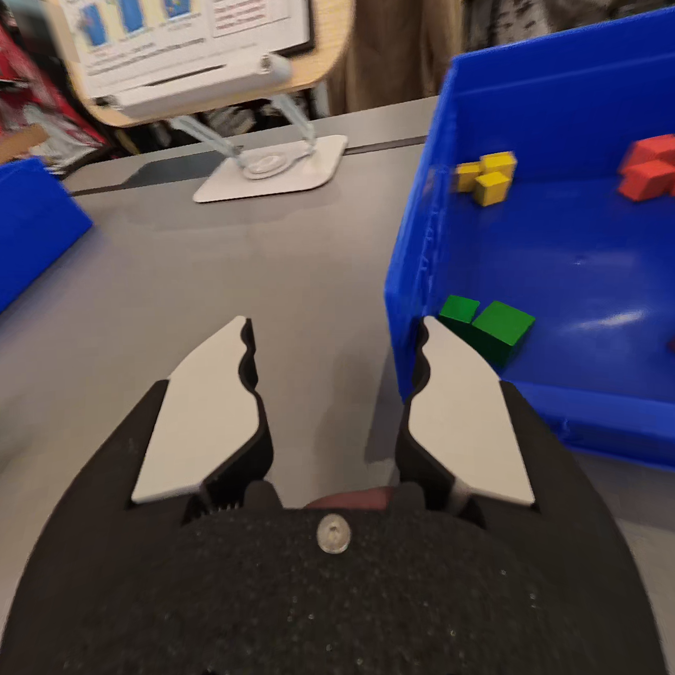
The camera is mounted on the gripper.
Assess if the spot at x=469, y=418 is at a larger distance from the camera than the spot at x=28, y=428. No.
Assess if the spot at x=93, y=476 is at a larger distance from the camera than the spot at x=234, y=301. No.
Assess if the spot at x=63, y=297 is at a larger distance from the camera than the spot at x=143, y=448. Yes.
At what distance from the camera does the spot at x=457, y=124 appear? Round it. 27 cm.
